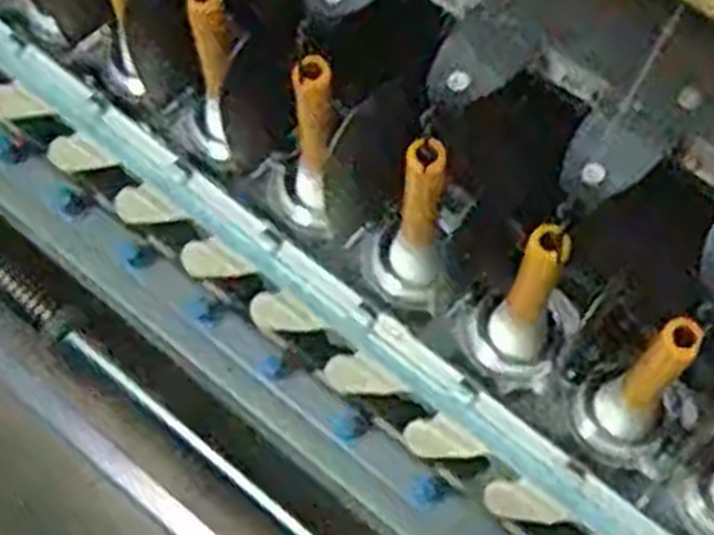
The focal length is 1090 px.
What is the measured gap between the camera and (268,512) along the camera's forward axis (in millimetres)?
1451

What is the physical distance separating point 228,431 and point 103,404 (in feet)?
0.624

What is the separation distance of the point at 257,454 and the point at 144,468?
18.7 centimetres

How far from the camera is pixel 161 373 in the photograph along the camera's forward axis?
4.656 feet

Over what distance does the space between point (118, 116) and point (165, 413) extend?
0.843 metres

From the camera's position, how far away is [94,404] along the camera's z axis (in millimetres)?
1491

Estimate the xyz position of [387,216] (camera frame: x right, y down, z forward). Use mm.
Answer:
(17, -28, 607)

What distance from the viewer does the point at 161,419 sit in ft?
4.763

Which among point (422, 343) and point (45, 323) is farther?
point (45, 323)

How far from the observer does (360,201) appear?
0.603 meters

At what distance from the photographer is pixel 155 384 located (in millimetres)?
1428

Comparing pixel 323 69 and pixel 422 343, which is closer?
pixel 323 69

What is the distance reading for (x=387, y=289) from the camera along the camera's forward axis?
635 mm

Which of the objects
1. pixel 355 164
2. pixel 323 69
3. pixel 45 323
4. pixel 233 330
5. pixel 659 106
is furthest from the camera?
pixel 45 323

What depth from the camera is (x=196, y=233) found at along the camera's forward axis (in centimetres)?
79.1

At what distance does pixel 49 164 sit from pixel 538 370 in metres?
0.460

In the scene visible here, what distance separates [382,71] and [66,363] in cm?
99.3

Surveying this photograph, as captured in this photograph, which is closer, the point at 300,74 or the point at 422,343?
the point at 300,74

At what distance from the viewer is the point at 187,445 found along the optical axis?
145.8cm

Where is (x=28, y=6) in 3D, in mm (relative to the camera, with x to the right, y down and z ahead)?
(-203, -161, 676)

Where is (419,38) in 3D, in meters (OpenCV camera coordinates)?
(0.030, -0.109, 0.526)

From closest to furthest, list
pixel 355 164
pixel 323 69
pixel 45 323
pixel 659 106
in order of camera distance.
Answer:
pixel 659 106 → pixel 323 69 → pixel 355 164 → pixel 45 323

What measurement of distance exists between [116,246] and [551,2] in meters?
0.470
